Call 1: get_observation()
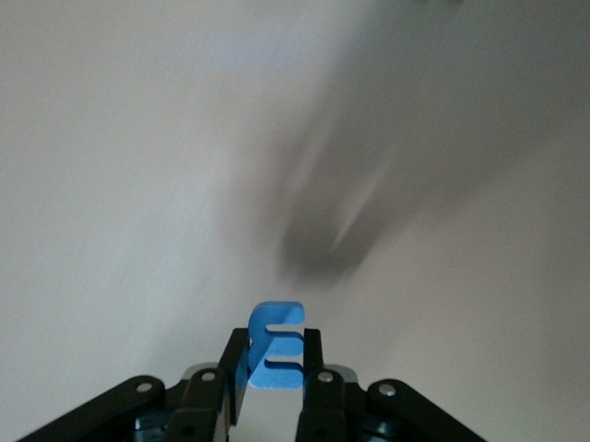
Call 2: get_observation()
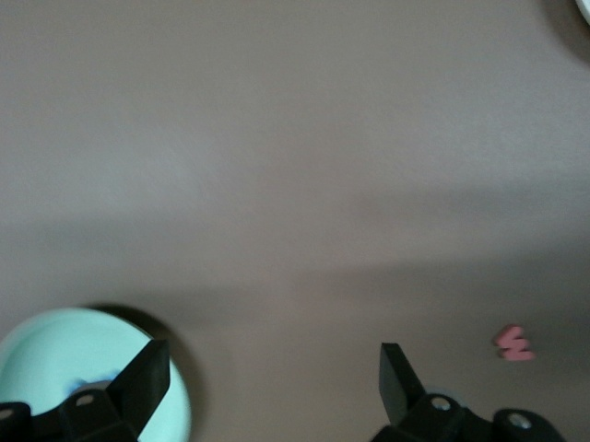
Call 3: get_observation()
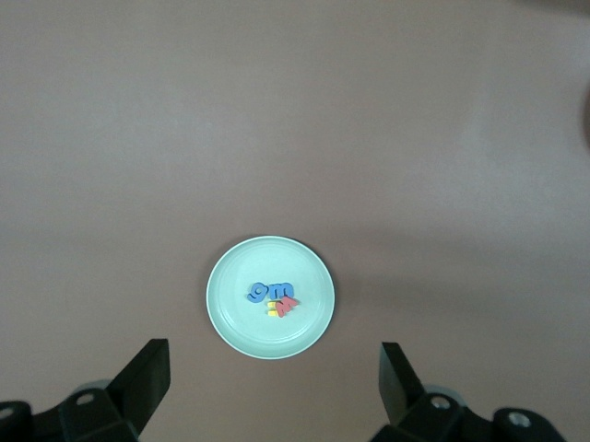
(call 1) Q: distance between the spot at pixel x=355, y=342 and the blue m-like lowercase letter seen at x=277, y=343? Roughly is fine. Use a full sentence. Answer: Taking depth into account, the spot at pixel x=355, y=342 and the blue m-like lowercase letter seen at x=277, y=343 are 78 mm apart.
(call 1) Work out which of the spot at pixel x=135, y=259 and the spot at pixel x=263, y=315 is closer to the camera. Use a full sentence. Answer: Measured from the camera, the closer of the spot at pixel x=135, y=259 and the spot at pixel x=263, y=315 is the spot at pixel x=263, y=315.
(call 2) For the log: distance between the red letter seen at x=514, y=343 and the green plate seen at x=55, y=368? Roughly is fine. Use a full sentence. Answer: A straight line from the red letter seen at x=514, y=343 to the green plate seen at x=55, y=368 would be 463 mm long.
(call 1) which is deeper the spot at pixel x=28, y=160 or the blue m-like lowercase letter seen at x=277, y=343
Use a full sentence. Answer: When the spot at pixel x=28, y=160 and the blue m-like lowercase letter seen at x=277, y=343 are compared by camera distance, the farther is the spot at pixel x=28, y=160.
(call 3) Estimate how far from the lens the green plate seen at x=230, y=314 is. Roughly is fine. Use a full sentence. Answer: The z-distance from the camera to the green plate seen at x=230, y=314 is 576 mm.
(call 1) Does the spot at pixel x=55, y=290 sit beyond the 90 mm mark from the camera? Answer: yes
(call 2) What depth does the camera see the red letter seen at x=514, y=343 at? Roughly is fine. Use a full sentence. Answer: Measured from the camera, the red letter seen at x=514, y=343 is 341 mm away.
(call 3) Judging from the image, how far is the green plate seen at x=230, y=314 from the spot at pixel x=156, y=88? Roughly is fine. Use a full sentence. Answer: The straight-line distance between the green plate seen at x=230, y=314 and the spot at pixel x=156, y=88 is 370 mm.
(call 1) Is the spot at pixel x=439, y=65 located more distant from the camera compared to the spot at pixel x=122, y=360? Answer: no
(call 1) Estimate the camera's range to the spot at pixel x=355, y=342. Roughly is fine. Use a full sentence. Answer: From where the picture was taken, the spot at pixel x=355, y=342 is about 211 mm away.
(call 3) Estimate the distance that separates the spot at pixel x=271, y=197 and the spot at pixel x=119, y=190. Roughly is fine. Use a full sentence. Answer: The 3D distance between the spot at pixel x=271, y=197 and the spot at pixel x=119, y=190 comes to 238 mm.
